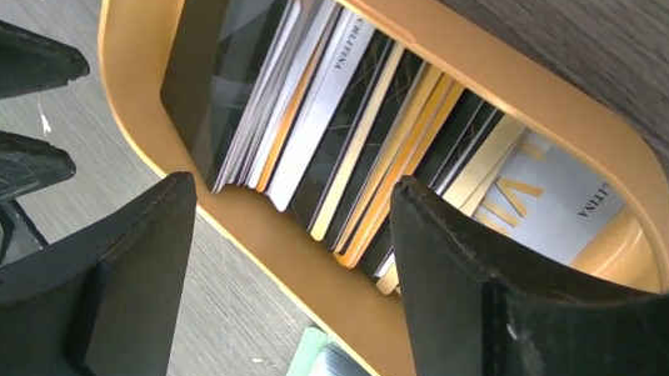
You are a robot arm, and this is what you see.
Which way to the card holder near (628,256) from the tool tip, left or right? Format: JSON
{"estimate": "right"}
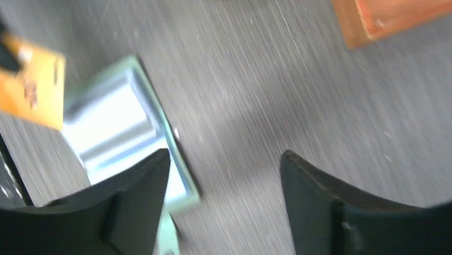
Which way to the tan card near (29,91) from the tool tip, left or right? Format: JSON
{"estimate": "left"}
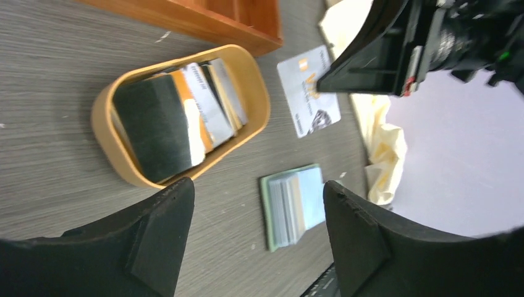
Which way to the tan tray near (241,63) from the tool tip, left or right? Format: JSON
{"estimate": "left"}
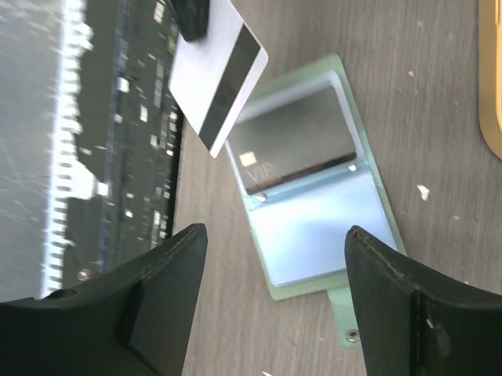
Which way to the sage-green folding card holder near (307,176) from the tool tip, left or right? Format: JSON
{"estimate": "right"}
